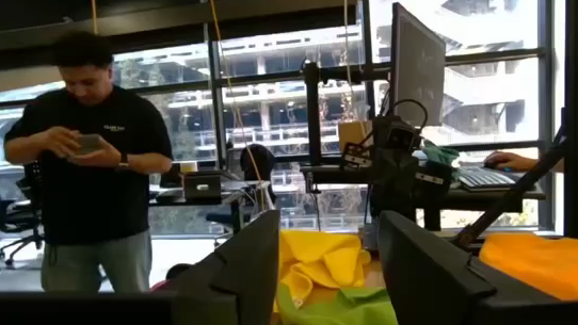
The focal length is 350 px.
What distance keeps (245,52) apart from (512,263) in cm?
325.2

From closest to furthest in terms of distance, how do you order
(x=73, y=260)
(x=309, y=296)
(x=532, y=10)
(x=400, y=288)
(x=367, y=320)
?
(x=400, y=288)
(x=367, y=320)
(x=309, y=296)
(x=73, y=260)
(x=532, y=10)

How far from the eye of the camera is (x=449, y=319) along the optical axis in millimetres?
62

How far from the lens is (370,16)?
10.044ft

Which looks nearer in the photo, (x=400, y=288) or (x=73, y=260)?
(x=400, y=288)

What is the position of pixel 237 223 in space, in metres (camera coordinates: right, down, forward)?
(-0.367, 0.435, 2.477)

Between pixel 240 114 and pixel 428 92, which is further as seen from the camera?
pixel 240 114

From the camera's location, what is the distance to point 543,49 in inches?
111.27

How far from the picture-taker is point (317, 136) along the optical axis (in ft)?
4.425

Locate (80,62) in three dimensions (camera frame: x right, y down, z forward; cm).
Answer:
(-64.2, -30.9, 108.1)

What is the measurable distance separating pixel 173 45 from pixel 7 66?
208.8 cm

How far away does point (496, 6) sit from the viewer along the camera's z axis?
9.456ft

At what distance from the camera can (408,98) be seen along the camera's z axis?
1.094 metres

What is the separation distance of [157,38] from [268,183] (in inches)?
76.23

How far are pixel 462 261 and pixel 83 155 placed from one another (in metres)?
1.156

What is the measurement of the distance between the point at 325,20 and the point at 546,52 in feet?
6.262

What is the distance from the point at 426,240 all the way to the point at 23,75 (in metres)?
5.099

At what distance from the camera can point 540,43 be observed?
2.836 metres

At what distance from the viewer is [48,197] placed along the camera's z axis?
1203 mm

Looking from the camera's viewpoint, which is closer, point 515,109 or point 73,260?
point 73,260

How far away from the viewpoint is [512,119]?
9.723 ft

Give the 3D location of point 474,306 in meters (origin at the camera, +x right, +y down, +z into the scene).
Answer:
(0.031, 0.024, 0.055)

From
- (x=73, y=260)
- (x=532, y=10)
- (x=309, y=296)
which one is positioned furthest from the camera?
(x=532, y=10)
